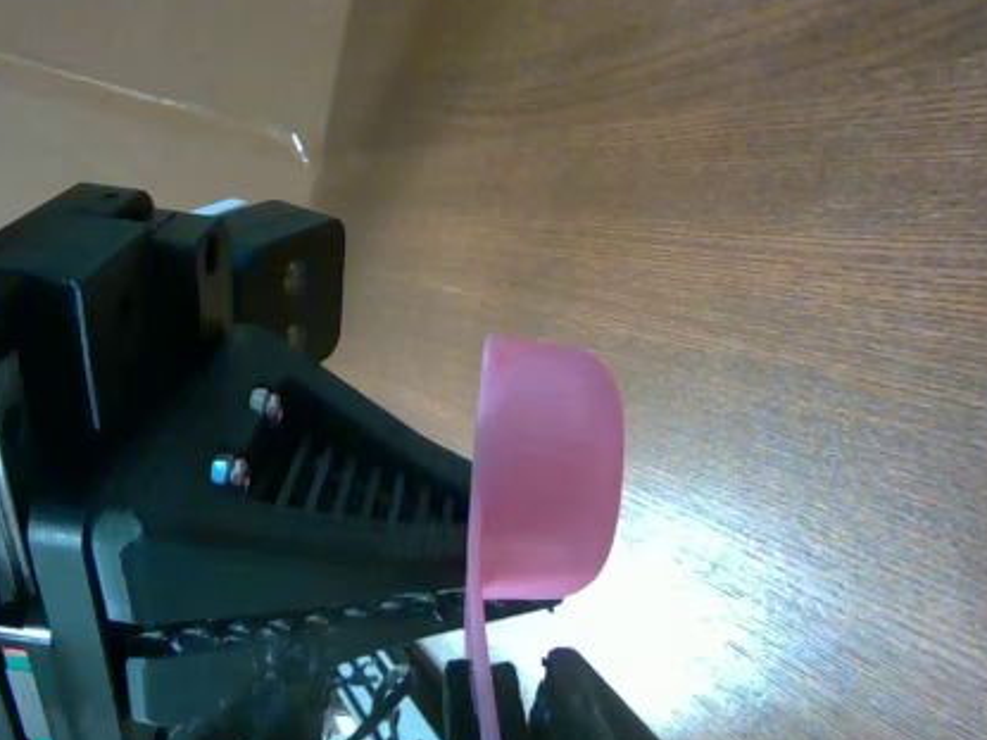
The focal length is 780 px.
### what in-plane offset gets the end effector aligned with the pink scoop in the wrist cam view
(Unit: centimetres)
1.8cm to the right; 1.5cm up

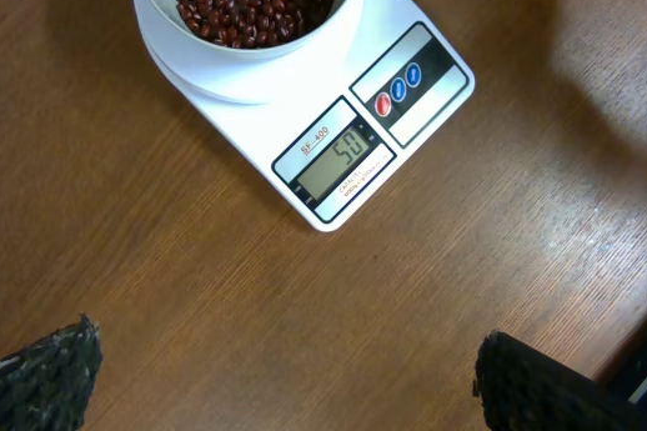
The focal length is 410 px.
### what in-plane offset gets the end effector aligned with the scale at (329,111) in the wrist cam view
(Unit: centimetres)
2.2cm to the right; 1.0cm up

